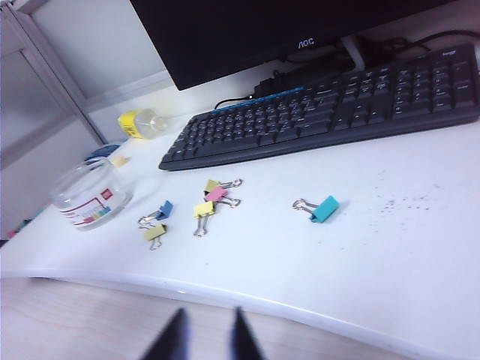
To bring the tool in line with the keyboard @ (427, 91), nudge it right.
Along the camera's viewing axis, the pink clip @ (215, 195) is 41.2 cm out.
The along-axis distance from the fingertips to the keyboard @ (427, 91) works out to 30.4 cm.
